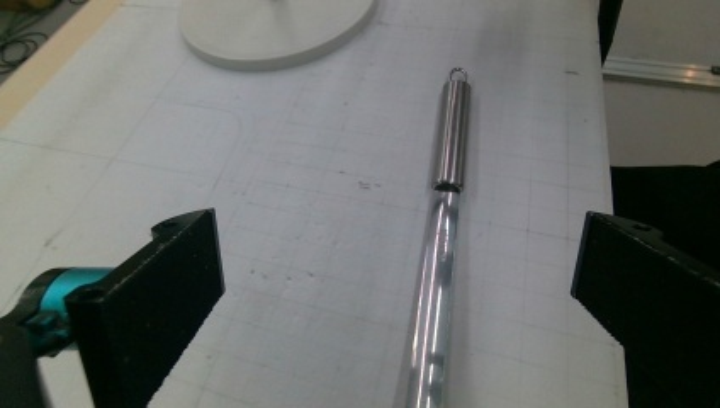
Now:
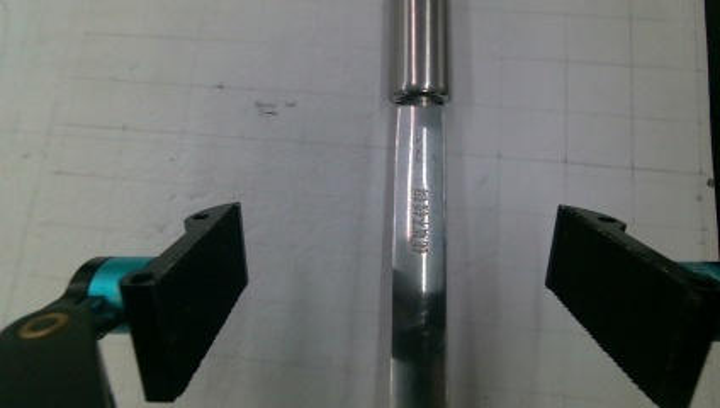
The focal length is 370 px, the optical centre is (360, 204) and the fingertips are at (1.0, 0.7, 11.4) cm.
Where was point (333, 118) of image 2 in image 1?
[400, 194]
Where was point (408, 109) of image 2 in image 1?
[440, 193]
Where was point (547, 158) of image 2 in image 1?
[518, 227]
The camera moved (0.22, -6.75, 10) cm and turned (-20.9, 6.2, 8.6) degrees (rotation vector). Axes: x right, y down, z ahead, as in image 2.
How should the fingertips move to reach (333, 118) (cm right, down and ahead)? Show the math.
Match in image 1: (400, 194)
Lens distortion: small
Without the rotation = (400, 194) rotated by (20.9, -6.2, -8.6) degrees = (348, 49)
Parallax in y = 49 - 118 = -69 px
Pixels from centre = 49 - 204 = -155 px
Depth = (focal length * move down - pixels from centre * move ahead) / parallax = (370 * (-6.75) - (-155) * 10) / (-69) = (-2497.5 - (-1550)) / (-69) = -947.5 / (-69) = 13.7 cm
Right of the camera = (x - centre x) * depth / focal length = (333 - 360) * 13.7 / 370 = -1.0 cm
Down from the camera = (y - centre y) * depth / focal length = (118 - 204) * 13.7 / 370 = -3.2 cm
From the fingertips = (right, down, depth) - fingertips = (-1.0, -3.2, 13.7) - (1.0, 0.7, 11.4) = (-2.0, -3.9, 2.3) cm
Would closing now pinch that exact spot? no
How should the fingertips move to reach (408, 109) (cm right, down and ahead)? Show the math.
Match in image 1: (440, 193)
Lens distortion: small
Without the rotation = (440, 193) rotated by (20.9, -6.2, -8.6) degrees = (390, 42)
Parallax in y = 42 - 109 = -67 px
Pixels from centre = 42 - 204 = -162 px
Depth = (focal length * move down - pixels from centre * move ahead) / parallax = (370 * (-6.75) - (-162) * 10) / (-67) = (-2497.5 - (-1620)) / (-67) = -877.5 / (-67) = 13.1 cm
Right of the camera = (x - centre x) * depth / focal length = (408 - 360) * 13.1 / 370 = 1.7 cm
Down from the camera = (y - centre y) * depth / focal length = (109 - 204) * 13.1 / 370 = -3.4 cm
From the fingertips = (right, down, depth) - fingertips = (1.7, -3.4, 13.1) - (1.0, 0.7, 11.4) = (0.7, -4.1, 1.7) cm
Would closing now pinch that exact spot? no
